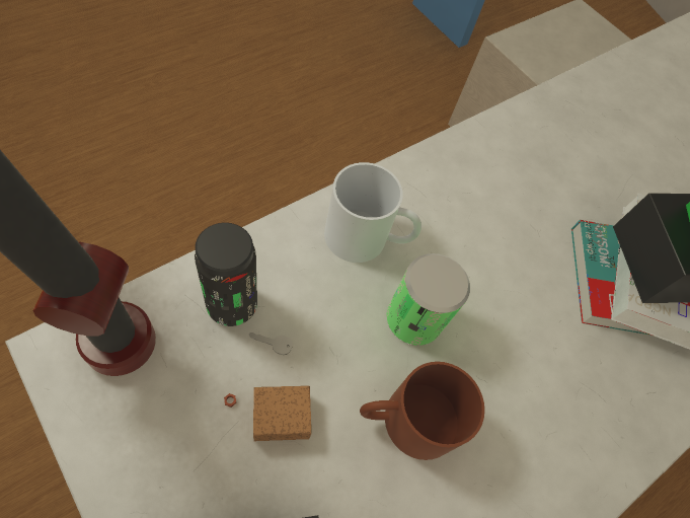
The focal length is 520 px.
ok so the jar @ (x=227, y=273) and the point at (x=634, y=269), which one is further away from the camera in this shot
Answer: The point at (x=634, y=269).
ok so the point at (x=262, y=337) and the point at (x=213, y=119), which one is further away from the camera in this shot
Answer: The point at (x=213, y=119).
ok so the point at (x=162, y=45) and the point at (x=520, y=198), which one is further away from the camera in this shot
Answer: The point at (x=162, y=45).
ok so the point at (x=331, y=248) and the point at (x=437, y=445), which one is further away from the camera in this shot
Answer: The point at (x=331, y=248).
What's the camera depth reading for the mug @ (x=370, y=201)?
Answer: 71.6 cm.
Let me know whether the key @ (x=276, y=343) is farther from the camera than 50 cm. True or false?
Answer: True.
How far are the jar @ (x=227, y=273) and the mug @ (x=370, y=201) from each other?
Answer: 26.8 cm.
